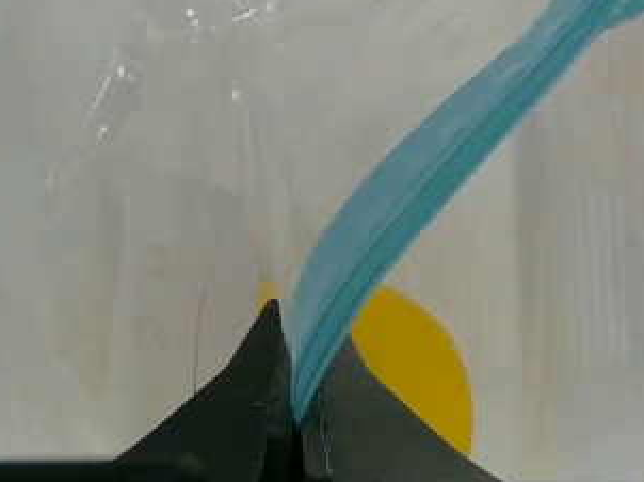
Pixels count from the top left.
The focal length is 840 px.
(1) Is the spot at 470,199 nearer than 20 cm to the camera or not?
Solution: No
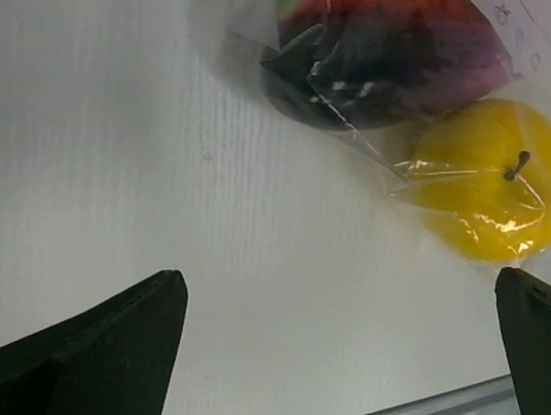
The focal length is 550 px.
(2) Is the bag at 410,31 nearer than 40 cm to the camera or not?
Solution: Yes
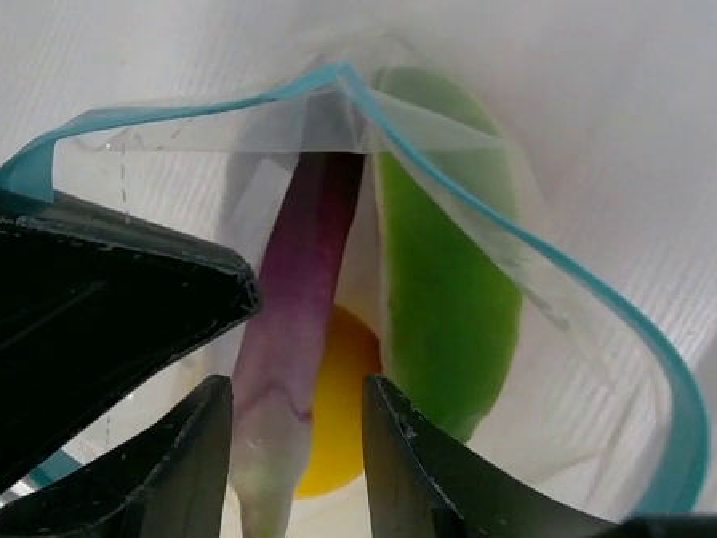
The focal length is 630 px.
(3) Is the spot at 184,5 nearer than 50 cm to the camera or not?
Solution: Yes
